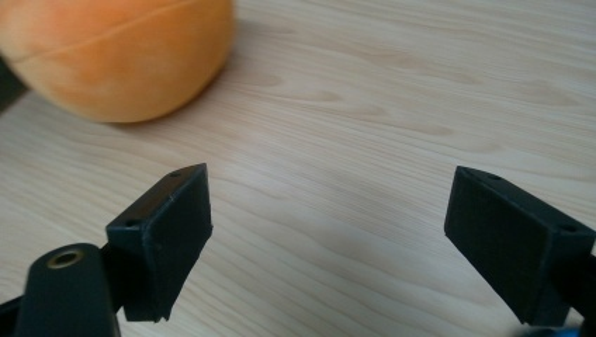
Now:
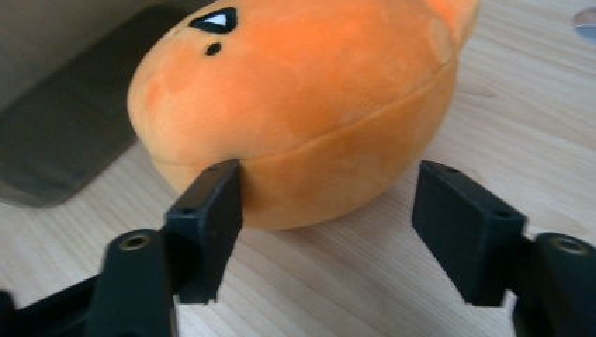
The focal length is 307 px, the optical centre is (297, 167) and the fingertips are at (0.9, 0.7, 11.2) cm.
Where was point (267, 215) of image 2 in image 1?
[99, 87]
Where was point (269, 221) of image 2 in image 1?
[105, 84]
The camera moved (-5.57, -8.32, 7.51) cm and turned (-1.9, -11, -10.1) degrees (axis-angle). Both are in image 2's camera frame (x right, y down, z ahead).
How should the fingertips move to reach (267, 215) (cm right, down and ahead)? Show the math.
In image 1: (99, 87)
Lens distortion: small
With the camera's turn undone = (99, 87) rotated by (1.9, 11, 10.1) degrees = (188, 58)
Shift in y = 58 − 215 = -157 px
Pixels from centre = 58 − 167 = -109 px
Depth = (focal length × move down − pixels from centre × move ahead) / shift = (307 × (-8.32) − (-109) × 7.51) / (-157) = (-2554.24 − (-818.59)) / (-157) = -1735.65 / (-157) = 11.1 cm
Right of the camera = (x − centre x) × depth / focal length = (267 − 297) × 11.1 / 307 = -1.1 cm
Down from the camera = (y − centre y) × depth / focal length = (215 − 167) × 11.1 / 307 = 1.7 cm
Offset = (right, down, depth) − fingertips = (-1.1, 1.7, 11.1) − (0.9, 0.7, 11.2) = (-2.0, 1.0, -0.1) cm
Between the fingers? yes
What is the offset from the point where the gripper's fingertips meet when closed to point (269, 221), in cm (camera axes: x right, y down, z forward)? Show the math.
In image 1: (105, 84)
Lens distortion: small
With the camera's turn undone = (105, 84) rotated by (1.9, 11, 10.1) degrees = (194, 56)
Shift in y = 56 − 221 = -165 px
Pixels from centre = 56 − 167 = -111 px
Depth = (focal length × move down − pixels from centre × move ahead) / shift = (307 × (-8.32) − (-111) × 7.51) / (-165) = (-2554.24 − (-833.61)) / (-165) = -1720.63 / (-165) = 10.4 cm
Right of the camera = (x − centre x) × depth / focal length = (269 − 297) × 10.4 / 307 = -0.9 cm
Down from the camera = (y − centre y) × depth / focal length = (221 − 167) × 10.4 / 307 = 1.8 cm
Offset = (right, down, depth) − fingertips = (-0.9, 1.8, 10.4) − (0.9, 0.7, 11.2) = (-1.8, 1.1, -0.8) cm
Between the fingers? yes
